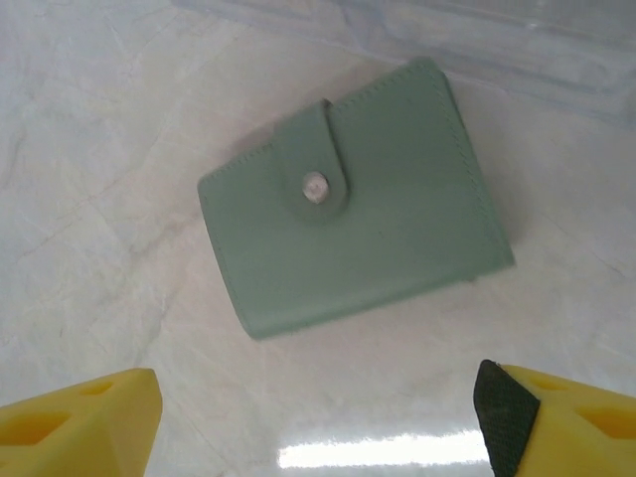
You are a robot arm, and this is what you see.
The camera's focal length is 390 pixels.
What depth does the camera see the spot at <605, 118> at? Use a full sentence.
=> The spot at <605, 118> sits 12.6cm from the camera.
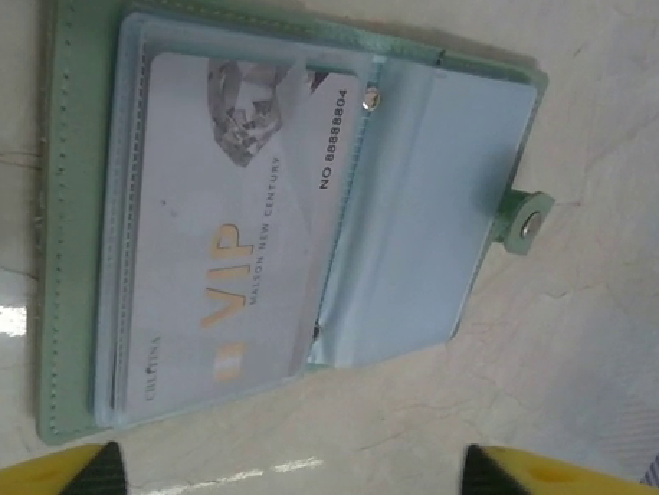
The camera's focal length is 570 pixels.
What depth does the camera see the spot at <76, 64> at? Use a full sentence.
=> The spot at <76, 64> sits 10.1cm from the camera.
